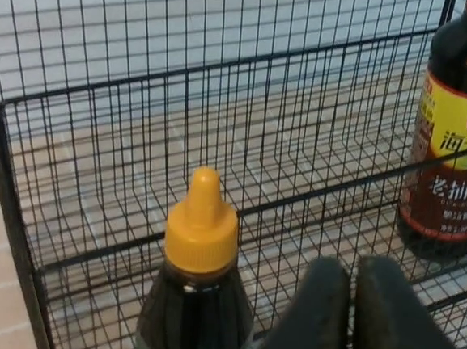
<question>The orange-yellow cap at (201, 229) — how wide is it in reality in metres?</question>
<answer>0.030 m</answer>
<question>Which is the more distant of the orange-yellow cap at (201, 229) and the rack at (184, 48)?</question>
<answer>the rack</answer>
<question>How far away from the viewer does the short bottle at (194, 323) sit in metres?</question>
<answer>0.329 m</answer>
